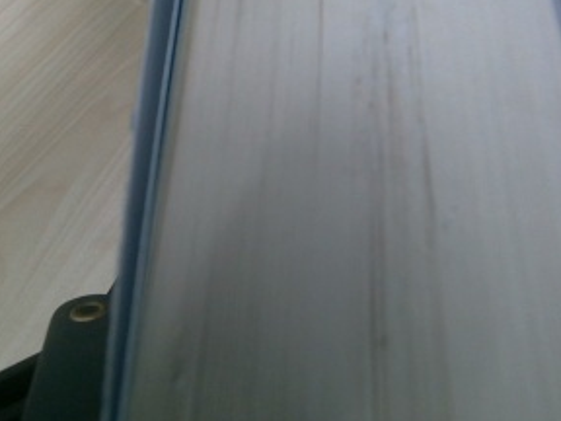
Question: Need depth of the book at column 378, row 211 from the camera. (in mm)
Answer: 63 millimeters.

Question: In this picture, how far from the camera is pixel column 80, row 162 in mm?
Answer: 281 millimeters.

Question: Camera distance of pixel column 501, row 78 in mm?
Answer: 70 millimeters.

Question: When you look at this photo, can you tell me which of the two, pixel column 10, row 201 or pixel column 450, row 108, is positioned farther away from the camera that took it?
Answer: Pixel column 10, row 201.

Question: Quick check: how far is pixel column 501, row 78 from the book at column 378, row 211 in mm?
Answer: 31 millimeters.

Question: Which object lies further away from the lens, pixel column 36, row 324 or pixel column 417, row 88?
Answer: Pixel column 36, row 324.

